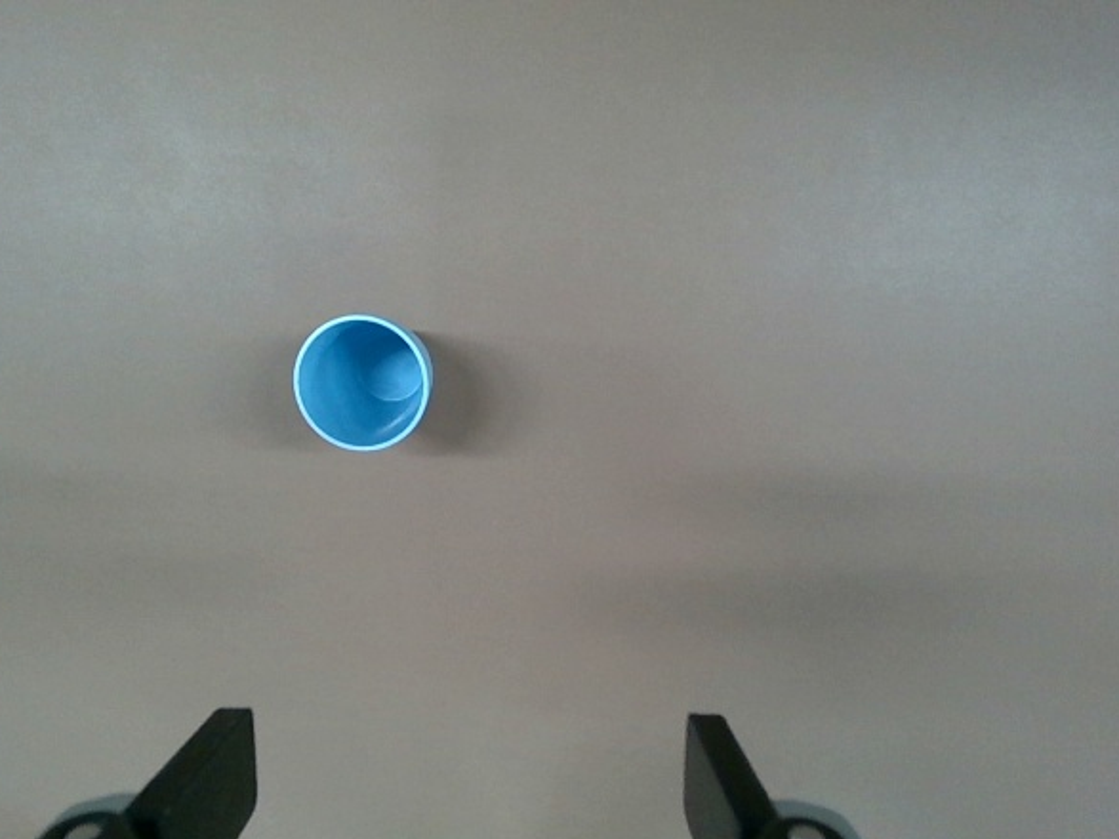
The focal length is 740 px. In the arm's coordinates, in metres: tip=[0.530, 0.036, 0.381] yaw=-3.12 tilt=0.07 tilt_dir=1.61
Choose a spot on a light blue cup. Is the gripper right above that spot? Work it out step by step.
Light blue cup: pixel (361, 380)
Going straight down, the gripper lands at: (504, 443)
Gap right in the picture ≈ -0.100 m
Gap up in the picture ≈ 0.048 m
Picture right, in the arm's axes = (cos(yaw), sin(yaw)) = (cos(-3.12), sin(-3.12)) = (-1.000, -0.022)
Picture up, in the arm's axes = (-sin(yaw), cos(yaw)) = (0.022, -1.000)
Move = gap right × picture right + gap up × picture up = -0.100 × (-1.000, -0.022) + 0.048 × (0.022, -1.000) = (0.101, -0.046) m
Goal = tip + move = (0.530, 0.036) + (0.101, -0.046) = (0.631, -0.010) m
Length of the move = √(0.101² + (-0.046)²) = 0.111 m
Lined up (within 0.02 m)? 0.111 ≥ 0.02, so no
